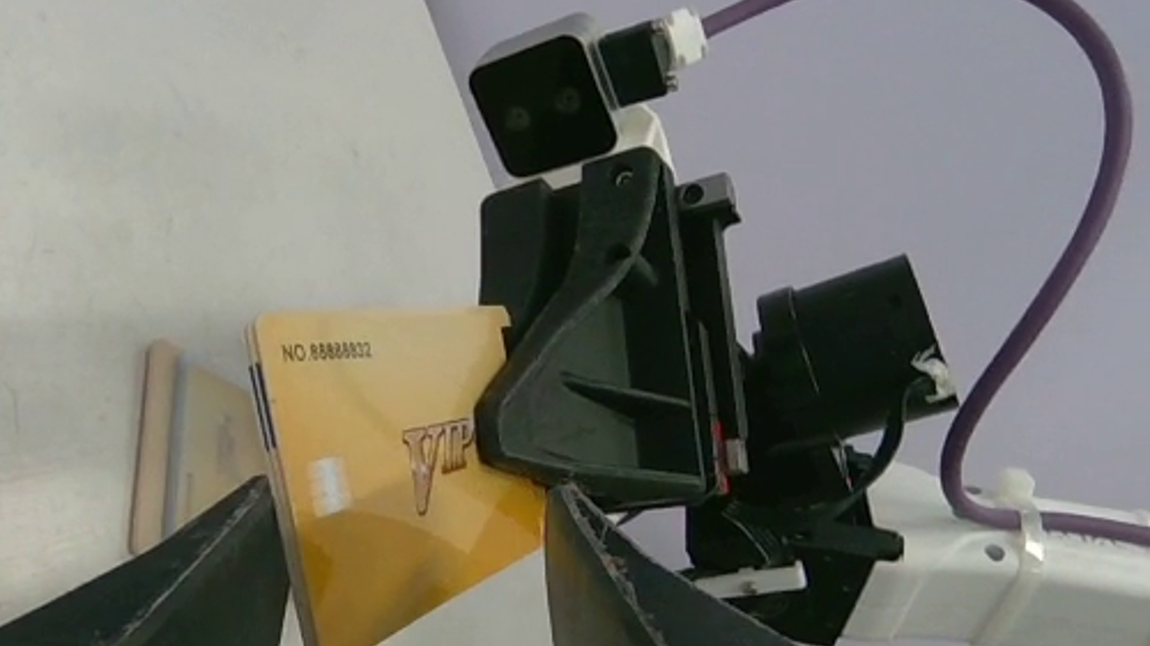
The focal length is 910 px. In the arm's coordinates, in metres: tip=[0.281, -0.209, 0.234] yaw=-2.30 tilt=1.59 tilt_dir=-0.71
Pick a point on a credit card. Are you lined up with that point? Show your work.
Credit card: pixel (396, 520)
Where the gripper would land if lowered straight down: (385, 514)
Offset right in the picture ~ 0.004 m
Offset up in the picture ~ 0.002 m
Picture right, in the arm's axes = (cos(yaw), sin(yaw)) = (cos(-2.30), sin(-2.30)) = (-0.666, -0.746)
Picture up, in the arm's axes = (-sin(yaw), cos(yaw)) = (0.746, -0.666)
Move = offset right * picture right + offset up * picture up = 0.004 * (-0.666, -0.746) + 0.002 * (0.746, -0.666) = (-0.001, -0.004) m
New position = tip + move = (0.281, -0.209) + (-0.001, -0.004) = (0.280, -0.213) m
Length of the move = sqrt((-0.001)**2 + (-0.004)**2) = 0.004 m
Lined up (within 0.02 m)? 0.004 < 0.02, so yes
